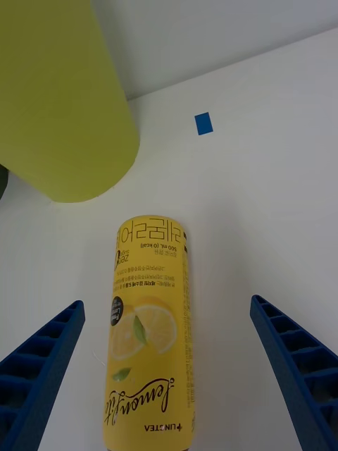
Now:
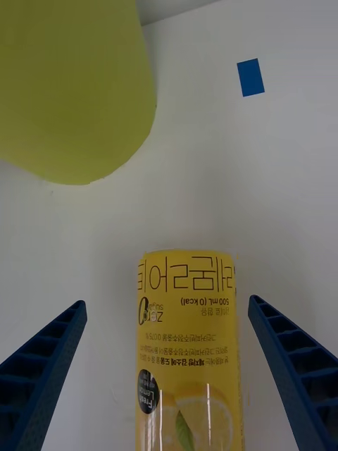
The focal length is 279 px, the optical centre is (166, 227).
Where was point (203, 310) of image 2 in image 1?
[155, 250]
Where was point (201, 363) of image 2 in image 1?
[153, 284]
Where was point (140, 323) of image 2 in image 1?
[114, 269]
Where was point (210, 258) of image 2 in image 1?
[162, 220]
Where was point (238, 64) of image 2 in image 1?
[195, 116]
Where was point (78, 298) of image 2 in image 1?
[75, 280]
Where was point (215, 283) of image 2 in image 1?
[165, 235]
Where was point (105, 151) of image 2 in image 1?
[100, 172]
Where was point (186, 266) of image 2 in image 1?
[145, 224]
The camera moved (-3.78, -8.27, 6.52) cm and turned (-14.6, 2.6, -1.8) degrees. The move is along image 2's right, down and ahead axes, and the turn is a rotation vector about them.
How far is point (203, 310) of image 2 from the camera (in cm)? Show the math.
Match in image 1: (155, 250)
Lens distortion: small
Corrected for the turn = (155, 250) rotated by (14.6, -2.6, 1.8) degrees = (142, 178)
Shift in y = 178 - 310 = -132 px
Pixels from centre = 178 - 227 = -49 px
Depth = (focal length * move down - pixels from centre * move ahead) / shift = (279 * (-8.27) - (-49) * 6.52) / (-132) = (-2307.33 - (-319.48)) / (-132) = -1987.85 / (-132) = 15.1 cm
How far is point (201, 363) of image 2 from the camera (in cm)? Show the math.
Match in image 1: (153, 284)
Lens distortion: small
Corrected for the turn = (153, 284) rotated by (14.6, -2.6, 1.8) degrees = (140, 212)
Shift in y = 212 - 363 = -151 px
Pixels from centre = 212 - 227 = -15 px
Depth = (focal length * move down - pixels from centre * move ahead) / shift = (279 * (-8.27) - (-15) * 6.52) / (-151) = (-2307.33 - (-97.8)) / (-151) = -2209.53 / (-151) = 14.6 cm
